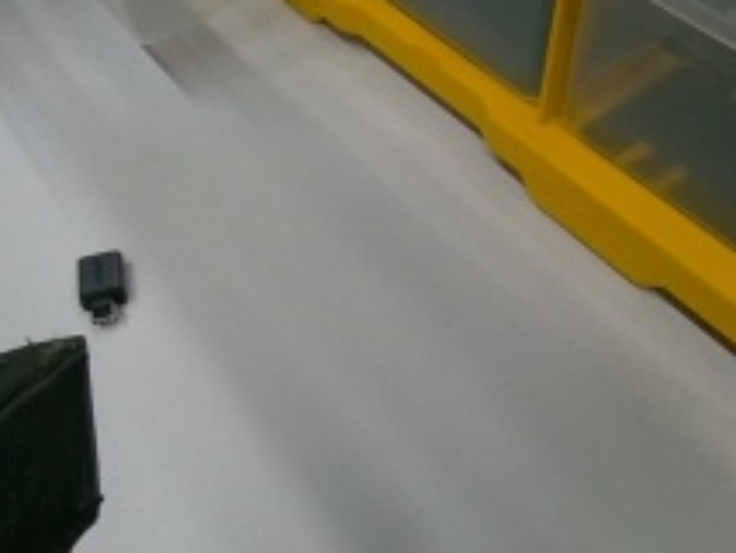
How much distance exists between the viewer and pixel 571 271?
9.83 inches

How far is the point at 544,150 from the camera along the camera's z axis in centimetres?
25.1

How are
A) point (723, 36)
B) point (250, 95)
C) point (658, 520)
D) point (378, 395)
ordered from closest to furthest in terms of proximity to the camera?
point (723, 36)
point (658, 520)
point (378, 395)
point (250, 95)

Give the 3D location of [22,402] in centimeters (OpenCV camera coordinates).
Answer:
(-3.4, 1.3, 7.4)

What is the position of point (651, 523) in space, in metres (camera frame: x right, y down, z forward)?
(0.076, 0.066, 0.196)

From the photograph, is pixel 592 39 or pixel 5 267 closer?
pixel 592 39

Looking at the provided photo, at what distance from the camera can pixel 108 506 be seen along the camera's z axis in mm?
208

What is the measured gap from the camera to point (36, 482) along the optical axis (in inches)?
2.99

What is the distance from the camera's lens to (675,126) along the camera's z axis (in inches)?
8.54

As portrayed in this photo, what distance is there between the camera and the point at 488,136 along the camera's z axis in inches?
10.62

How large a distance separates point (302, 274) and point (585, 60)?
113 mm

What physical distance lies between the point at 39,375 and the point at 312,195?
0.202 m

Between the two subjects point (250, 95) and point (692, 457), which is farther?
point (250, 95)

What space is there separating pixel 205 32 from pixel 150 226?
0.375ft

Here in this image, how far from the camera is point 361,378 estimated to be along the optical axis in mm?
229

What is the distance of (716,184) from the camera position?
214 mm

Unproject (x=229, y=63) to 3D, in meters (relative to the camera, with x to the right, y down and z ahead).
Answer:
(-0.059, -0.091, 0.326)

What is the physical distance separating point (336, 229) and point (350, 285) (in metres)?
0.025

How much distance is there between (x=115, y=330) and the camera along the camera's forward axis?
24.4 centimetres

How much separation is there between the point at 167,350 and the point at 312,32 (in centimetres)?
16.8

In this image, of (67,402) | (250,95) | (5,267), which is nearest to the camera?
(67,402)

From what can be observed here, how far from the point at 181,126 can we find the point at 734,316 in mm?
213

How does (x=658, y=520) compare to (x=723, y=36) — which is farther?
(x=658, y=520)
